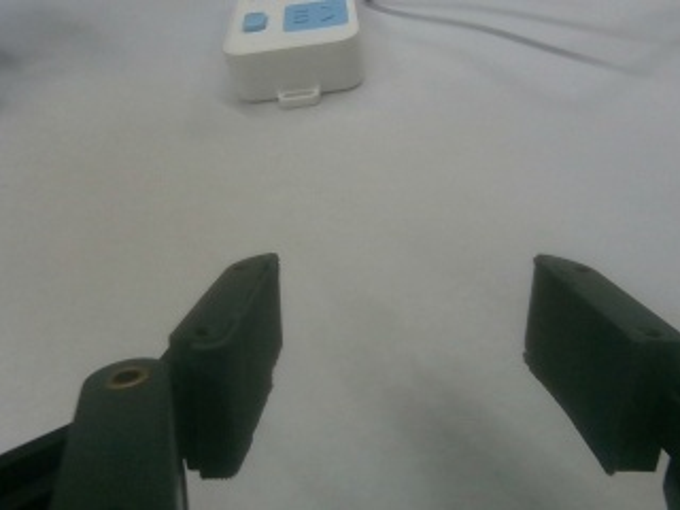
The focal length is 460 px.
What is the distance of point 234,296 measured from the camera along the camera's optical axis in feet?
0.269

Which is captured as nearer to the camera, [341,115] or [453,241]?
[453,241]

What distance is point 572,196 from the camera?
7.40 inches

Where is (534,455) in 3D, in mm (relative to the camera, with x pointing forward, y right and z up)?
(128, 55, -57)

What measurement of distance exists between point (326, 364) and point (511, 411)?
0.196ft

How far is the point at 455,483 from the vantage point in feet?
0.415

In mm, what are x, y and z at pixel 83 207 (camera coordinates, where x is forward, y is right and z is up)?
(215, -116, 22)

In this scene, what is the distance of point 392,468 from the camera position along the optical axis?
131mm

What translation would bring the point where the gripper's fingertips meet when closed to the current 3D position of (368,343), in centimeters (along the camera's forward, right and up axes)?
(4.5, -0.5, -2.3)

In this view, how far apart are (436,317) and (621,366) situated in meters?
0.090

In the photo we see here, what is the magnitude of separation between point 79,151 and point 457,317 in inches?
8.11

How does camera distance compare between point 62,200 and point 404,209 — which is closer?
point 404,209

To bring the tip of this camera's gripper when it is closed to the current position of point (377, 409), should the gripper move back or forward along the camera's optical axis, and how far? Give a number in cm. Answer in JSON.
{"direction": "forward", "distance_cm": 3.1}

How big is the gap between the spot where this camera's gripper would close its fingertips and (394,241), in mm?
73

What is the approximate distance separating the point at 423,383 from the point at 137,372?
0.098 m

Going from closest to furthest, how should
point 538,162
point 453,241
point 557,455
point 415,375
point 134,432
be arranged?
1. point 134,432
2. point 557,455
3. point 415,375
4. point 453,241
5. point 538,162

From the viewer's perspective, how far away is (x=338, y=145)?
220mm

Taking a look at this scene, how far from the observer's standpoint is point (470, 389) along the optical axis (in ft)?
0.468

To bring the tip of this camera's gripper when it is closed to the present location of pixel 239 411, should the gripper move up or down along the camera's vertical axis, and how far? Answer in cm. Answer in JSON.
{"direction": "down", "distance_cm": 1.8}

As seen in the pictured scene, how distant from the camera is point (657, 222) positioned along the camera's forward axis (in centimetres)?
17.6

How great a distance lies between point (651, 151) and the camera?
200 mm

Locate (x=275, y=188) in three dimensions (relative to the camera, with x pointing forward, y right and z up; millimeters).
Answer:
(209, -29, 30)

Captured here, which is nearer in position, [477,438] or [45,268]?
[477,438]

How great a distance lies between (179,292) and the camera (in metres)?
0.178

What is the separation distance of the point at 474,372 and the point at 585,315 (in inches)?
2.86

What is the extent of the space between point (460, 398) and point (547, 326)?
0.197 ft

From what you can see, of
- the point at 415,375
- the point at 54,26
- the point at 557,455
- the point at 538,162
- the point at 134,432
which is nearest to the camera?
the point at 134,432
